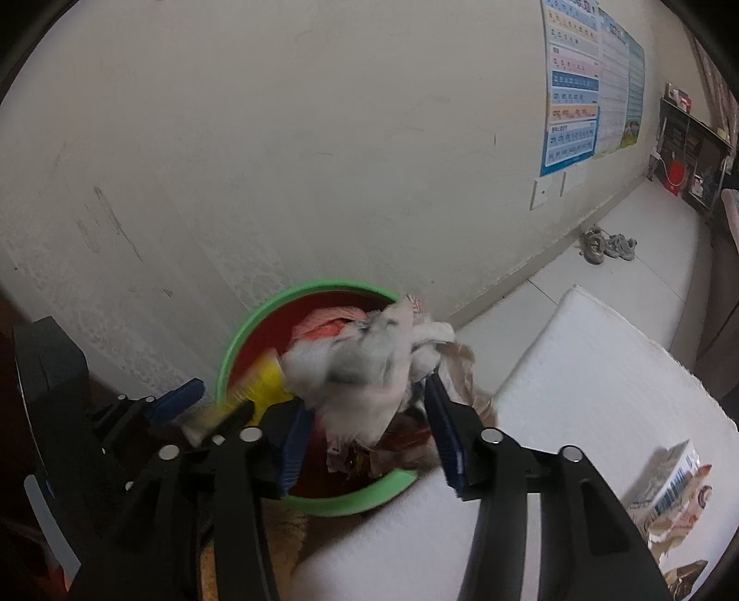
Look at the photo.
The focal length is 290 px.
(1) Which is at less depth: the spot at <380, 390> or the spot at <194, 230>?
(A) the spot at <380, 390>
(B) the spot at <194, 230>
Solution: A
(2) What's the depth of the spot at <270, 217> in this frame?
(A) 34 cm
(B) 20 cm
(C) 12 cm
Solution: A
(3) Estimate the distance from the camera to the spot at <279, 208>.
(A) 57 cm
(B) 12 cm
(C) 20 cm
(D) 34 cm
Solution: D
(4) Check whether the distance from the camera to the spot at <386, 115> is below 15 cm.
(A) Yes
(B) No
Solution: B
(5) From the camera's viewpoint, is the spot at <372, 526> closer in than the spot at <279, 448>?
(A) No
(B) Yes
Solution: A
